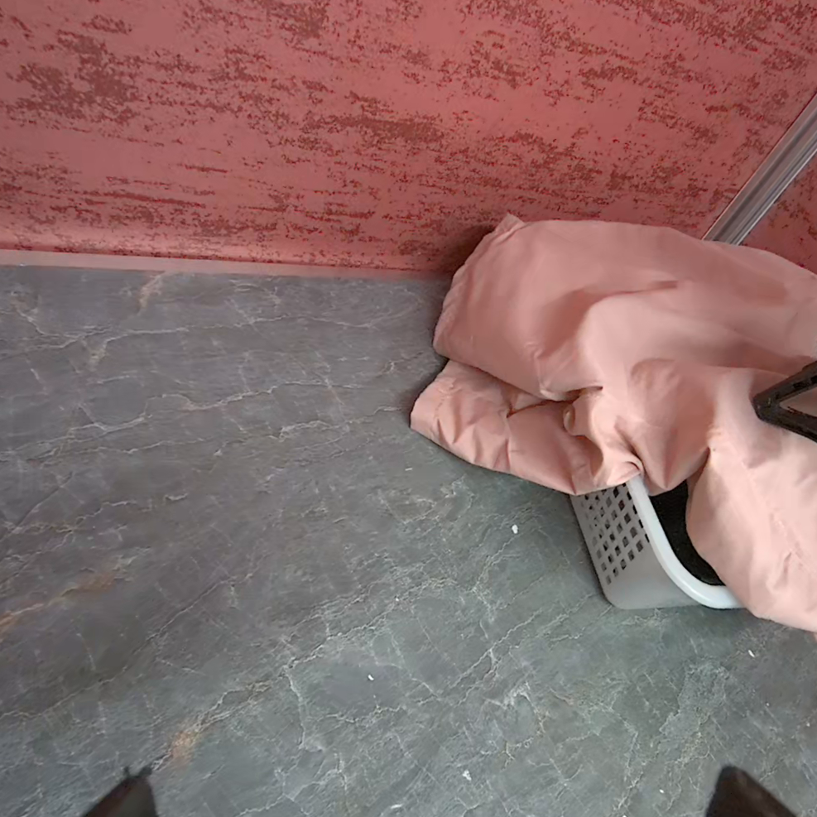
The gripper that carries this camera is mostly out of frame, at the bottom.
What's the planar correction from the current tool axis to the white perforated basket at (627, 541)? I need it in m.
right by 0.147 m and down by 0.133 m

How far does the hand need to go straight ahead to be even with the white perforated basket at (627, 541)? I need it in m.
0.288 m

